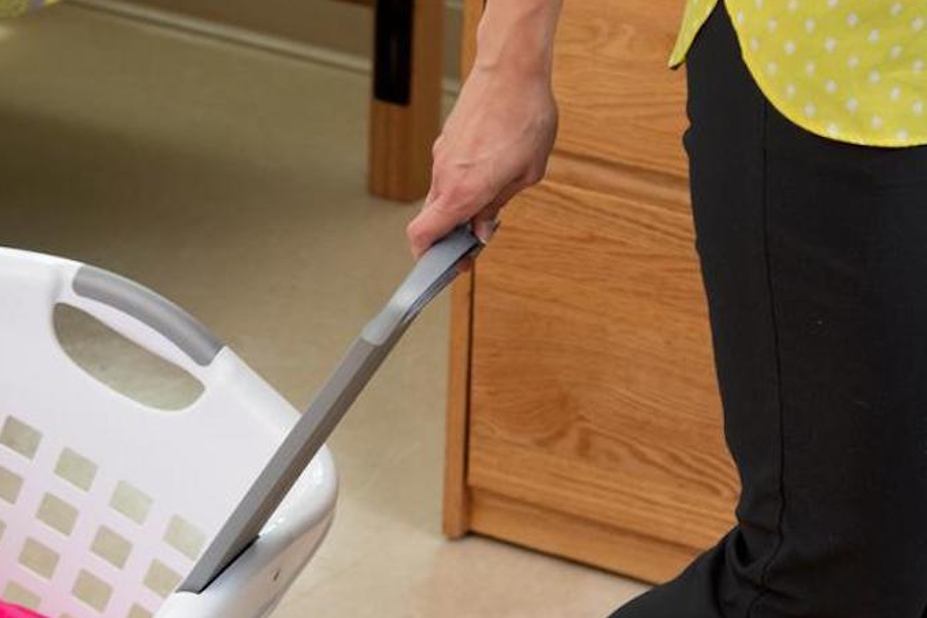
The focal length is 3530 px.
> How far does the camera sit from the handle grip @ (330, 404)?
The z-distance from the camera to the handle grip @ (330, 404) is 244 centimeters.
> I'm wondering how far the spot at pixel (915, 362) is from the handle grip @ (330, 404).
The segment joining the handle grip @ (330, 404) and the spot at pixel (915, 362) has a length of 39 centimeters.
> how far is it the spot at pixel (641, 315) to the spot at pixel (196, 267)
The direct distance between the spot at pixel (641, 315) and the spot at pixel (196, 267) works out to 92 centimeters.
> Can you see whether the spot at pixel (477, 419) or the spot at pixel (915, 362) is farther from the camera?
Depth comparison of the spot at pixel (477, 419) and the spot at pixel (915, 362): the farther is the spot at pixel (477, 419).
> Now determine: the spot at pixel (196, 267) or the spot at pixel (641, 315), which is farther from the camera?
Comparing the spot at pixel (196, 267) with the spot at pixel (641, 315), the object at greater depth is the spot at pixel (196, 267).
